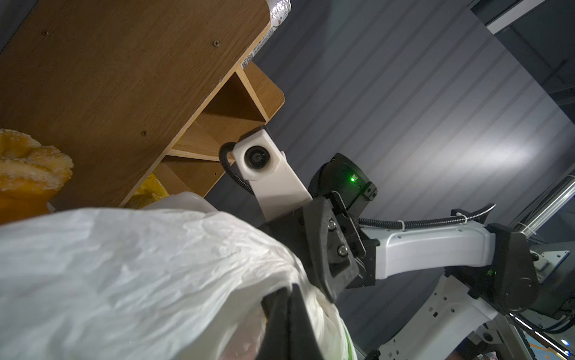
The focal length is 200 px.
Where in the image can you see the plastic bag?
(124,274)

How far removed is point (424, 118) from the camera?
0.622m

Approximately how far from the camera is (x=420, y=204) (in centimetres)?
64.3

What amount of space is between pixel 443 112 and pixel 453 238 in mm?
504

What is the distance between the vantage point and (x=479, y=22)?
1.944 feet

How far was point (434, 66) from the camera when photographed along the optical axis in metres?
0.608

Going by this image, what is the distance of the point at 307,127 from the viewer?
0.640 metres

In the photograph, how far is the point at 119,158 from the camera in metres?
0.286

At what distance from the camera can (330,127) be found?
2.088ft

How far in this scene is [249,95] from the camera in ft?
1.279

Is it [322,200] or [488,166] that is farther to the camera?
[488,166]

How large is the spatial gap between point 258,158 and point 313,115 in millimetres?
506

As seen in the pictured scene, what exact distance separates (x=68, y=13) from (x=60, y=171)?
0.217 meters

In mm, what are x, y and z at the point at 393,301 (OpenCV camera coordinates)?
(354, 377, 672)

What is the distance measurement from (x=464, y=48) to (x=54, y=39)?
93.2 cm

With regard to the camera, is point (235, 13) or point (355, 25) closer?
point (235, 13)

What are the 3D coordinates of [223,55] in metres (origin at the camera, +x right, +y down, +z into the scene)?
(-0.088, -0.160, 0.274)

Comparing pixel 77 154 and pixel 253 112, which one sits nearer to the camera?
pixel 77 154
